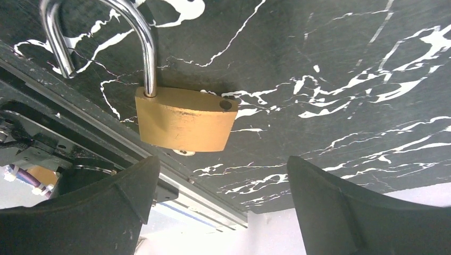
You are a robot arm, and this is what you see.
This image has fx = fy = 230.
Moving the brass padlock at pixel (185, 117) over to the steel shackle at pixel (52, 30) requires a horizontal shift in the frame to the left.
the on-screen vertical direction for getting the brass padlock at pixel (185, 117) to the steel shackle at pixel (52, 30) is up
